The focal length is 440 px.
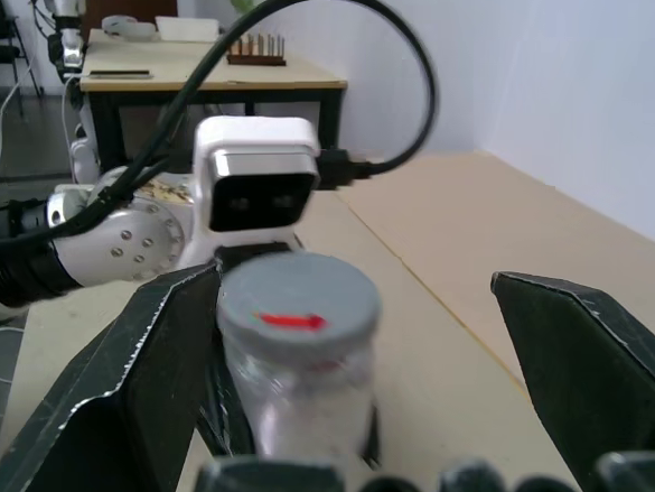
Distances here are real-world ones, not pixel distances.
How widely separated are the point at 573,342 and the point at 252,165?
120 mm

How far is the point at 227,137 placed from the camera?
0.528 feet

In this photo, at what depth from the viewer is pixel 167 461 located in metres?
0.069

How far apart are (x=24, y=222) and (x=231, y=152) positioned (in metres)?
0.161

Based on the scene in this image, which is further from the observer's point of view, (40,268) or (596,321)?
(40,268)

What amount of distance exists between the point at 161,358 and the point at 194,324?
0.016 meters

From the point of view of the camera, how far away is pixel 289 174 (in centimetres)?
16.5

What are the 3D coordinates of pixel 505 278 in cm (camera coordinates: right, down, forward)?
(4.0, 0.7, 10.0)

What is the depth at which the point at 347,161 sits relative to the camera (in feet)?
0.668

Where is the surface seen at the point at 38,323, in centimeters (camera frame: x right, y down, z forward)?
(-26.0, 6.9, 39.3)

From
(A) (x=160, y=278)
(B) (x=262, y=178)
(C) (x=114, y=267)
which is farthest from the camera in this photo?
(C) (x=114, y=267)

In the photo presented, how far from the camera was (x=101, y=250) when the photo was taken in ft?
0.765

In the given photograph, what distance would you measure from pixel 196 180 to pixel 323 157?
0.058 m

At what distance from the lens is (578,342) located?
7.4cm

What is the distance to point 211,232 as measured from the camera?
0.190 metres

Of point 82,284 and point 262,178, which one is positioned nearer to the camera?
point 262,178

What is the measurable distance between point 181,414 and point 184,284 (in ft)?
0.073

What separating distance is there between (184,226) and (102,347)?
0.190 m

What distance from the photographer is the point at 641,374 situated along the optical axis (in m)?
0.062

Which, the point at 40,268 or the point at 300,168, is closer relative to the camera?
the point at 300,168

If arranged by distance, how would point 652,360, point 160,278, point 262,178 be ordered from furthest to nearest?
point 262,178
point 160,278
point 652,360

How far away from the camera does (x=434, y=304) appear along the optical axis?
0.475m

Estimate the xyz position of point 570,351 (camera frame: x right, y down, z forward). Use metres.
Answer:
(0.042, 0.018, 0.076)
